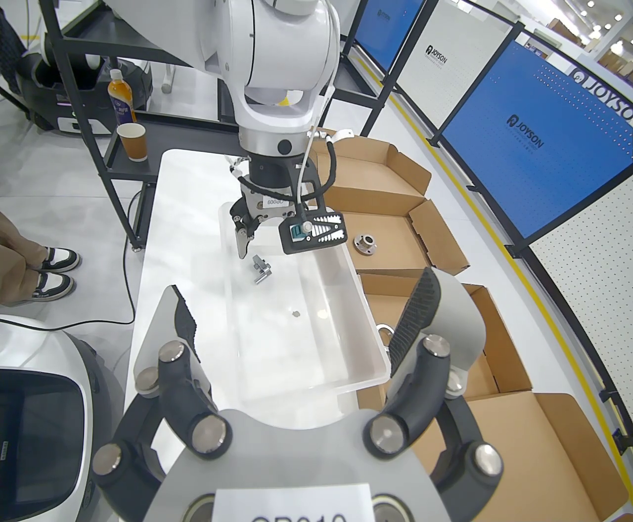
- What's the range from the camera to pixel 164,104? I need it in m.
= 1.509
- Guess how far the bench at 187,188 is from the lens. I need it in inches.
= 18.2
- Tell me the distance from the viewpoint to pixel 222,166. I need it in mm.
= 527
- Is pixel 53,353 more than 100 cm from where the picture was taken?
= no
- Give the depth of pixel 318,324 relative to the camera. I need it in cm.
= 39.2
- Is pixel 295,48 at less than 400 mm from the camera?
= yes
